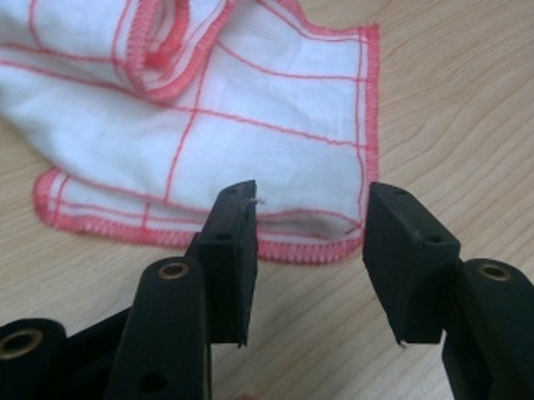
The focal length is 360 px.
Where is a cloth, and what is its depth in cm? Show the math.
Location: (176, 97)
Edge pixels: (20, 131), (376, 131)
Apparent size = 376 - 20 = 356 px
Real size ≈ 16.5 cm
Distance from the camera = focal length × real size / apparent size = 360 × 16.5 / 356 = 16.7 cm
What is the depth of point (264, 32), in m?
0.19
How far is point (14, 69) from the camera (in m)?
0.15
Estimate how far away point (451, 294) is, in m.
0.07
